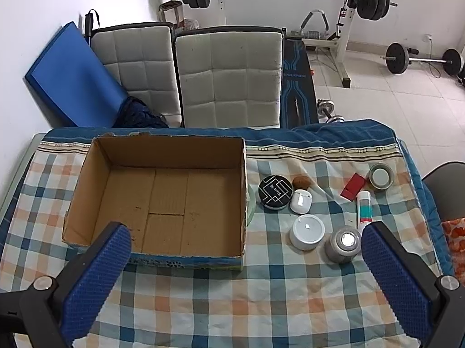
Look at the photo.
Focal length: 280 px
Is the black round tin at (274, 192) narrow enough to fit in a gripper that opens to 10 cm? (Y/N)
Y.
Holding the camera still, in which sideways direction must the empty open cardboard box at (162, 196) be moved to be centred in the image?
Right.
Does the white-and-green tube appear to the left or to the right of the empty open cardboard box at (162, 196) in the frame?
Right.
Going by the photo, to move the empty open cardboard box at (162, 196) to where the red card is, would you go right or left?
Right.
Horizontally speaking, does the tape roll need to move left or right to be in the middle of the image?
Left.
How far should the tape roll at (381, 177) move left/right, up/down and forward/back, in the camera's frame, to reach where the silver round puck at (343, 243) is?
Left by 13.3 cm, down by 11.1 cm, back by 11.3 cm.
